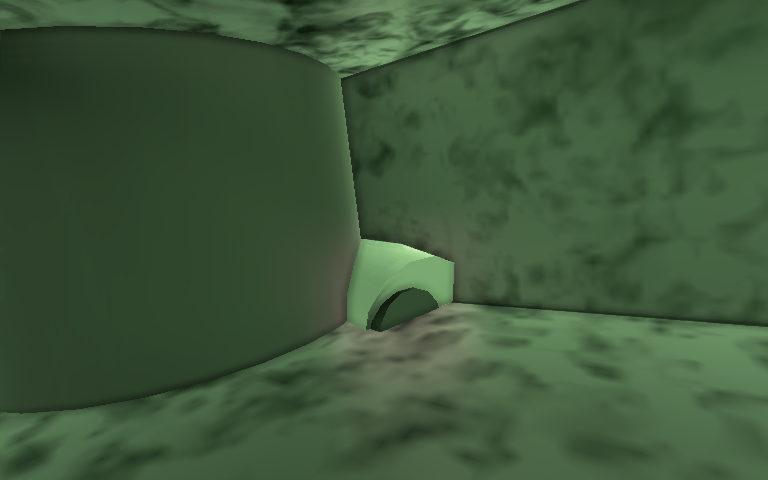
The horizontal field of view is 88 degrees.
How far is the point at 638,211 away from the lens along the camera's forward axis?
0.27 m

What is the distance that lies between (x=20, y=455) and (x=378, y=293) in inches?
8.84

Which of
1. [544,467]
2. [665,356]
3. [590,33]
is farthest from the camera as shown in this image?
[590,33]

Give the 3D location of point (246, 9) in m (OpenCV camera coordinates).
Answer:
(-0.078, -0.130, 0.223)

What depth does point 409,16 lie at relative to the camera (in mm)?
259

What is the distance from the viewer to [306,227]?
11.98 inches

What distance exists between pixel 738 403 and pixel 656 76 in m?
0.19

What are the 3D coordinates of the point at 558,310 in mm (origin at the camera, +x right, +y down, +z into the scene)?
(137, 55, 311)

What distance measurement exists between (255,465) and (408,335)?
0.484ft

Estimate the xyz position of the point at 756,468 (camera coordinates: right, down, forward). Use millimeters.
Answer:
(131, 80, 139)

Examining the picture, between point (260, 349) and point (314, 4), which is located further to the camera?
point (260, 349)

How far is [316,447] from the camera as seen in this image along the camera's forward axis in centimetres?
18.0

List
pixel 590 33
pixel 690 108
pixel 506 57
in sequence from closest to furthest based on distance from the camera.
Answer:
pixel 690 108 → pixel 590 33 → pixel 506 57

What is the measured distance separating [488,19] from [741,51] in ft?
0.49

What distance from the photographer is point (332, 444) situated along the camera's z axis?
0.18m

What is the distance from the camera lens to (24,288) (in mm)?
233

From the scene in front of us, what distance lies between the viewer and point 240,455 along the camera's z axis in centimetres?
18.0

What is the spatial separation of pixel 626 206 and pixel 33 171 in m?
0.37

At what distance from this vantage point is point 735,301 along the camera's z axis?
250 millimetres

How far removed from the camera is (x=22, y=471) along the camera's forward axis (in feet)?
0.62

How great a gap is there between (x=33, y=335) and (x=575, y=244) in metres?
0.36

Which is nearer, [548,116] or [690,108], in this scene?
[690,108]

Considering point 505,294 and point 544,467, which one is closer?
point 544,467
